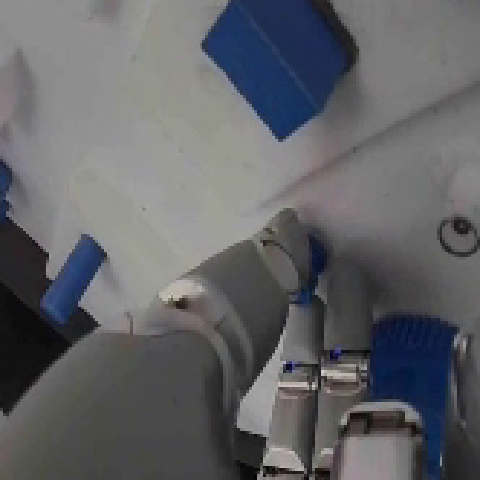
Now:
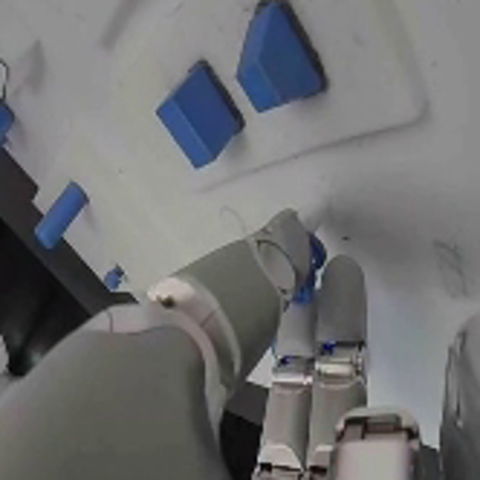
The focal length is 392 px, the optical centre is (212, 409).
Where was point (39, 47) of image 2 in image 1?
[21, 59]
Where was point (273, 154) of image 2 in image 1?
[403, 106]
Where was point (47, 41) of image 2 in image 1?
[30, 45]
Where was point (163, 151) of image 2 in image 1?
[208, 152]
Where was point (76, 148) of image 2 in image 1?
[85, 192]
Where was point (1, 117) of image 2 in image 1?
out of view
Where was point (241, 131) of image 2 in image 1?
[351, 69]
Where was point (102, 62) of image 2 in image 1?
[105, 43]
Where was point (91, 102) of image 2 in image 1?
[96, 117]
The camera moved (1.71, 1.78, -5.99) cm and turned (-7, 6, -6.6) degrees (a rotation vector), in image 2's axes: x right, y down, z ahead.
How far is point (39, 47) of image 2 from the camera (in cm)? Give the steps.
Same point in image 1: (21, 59)
Lens distortion: too large to triangulate
Depth: about 15.5 cm
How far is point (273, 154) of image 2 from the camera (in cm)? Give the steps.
Same point in image 1: (403, 106)
Lens distortion: too large to triangulate
Depth: about 11.8 cm
